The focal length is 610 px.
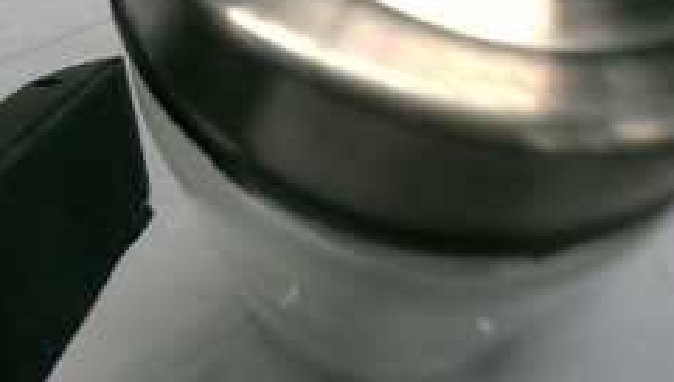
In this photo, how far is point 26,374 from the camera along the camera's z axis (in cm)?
7.1

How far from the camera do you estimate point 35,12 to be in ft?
0.56

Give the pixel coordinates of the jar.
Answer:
(433, 150)

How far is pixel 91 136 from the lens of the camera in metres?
0.08

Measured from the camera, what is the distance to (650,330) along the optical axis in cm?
13.5

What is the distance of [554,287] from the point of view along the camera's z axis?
13.9 centimetres

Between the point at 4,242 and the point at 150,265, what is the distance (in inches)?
2.97

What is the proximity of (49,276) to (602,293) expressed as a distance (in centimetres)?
11.6

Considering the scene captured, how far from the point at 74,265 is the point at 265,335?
6.5 cm

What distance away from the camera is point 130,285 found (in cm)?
14.0

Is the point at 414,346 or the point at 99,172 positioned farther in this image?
the point at 414,346

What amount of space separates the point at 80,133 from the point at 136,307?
7.0 centimetres

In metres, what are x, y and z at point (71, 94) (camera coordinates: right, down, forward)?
(-0.032, -0.012, 0.077)

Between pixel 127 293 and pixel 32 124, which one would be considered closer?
pixel 32 124

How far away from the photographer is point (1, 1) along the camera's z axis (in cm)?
17.1

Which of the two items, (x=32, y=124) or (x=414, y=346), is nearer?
(x=32, y=124)

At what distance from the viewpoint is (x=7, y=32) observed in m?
0.17

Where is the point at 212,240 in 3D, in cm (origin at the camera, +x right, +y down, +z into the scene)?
(-2.7, 1.1, 14.2)
